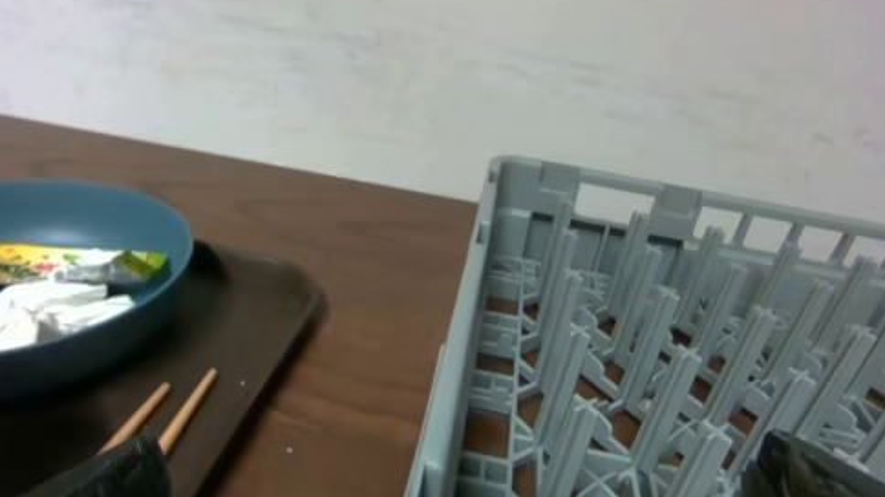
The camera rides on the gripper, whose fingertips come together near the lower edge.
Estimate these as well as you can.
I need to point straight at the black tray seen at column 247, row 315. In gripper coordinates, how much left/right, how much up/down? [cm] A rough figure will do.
It's 14 cm left and 12 cm down in the gripper's frame.
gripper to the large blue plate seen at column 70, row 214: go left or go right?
The answer is left.
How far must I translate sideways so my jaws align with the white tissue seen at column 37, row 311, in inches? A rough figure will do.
9 in left, roughly.
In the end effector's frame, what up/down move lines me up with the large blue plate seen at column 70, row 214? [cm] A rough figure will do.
Go 7 cm down.
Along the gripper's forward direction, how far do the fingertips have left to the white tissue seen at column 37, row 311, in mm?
218 mm in the pointing direction.
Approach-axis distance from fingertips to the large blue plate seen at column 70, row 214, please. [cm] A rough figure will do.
I'd say 32 cm.
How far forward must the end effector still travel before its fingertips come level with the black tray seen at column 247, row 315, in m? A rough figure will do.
Around 0.28 m forward.
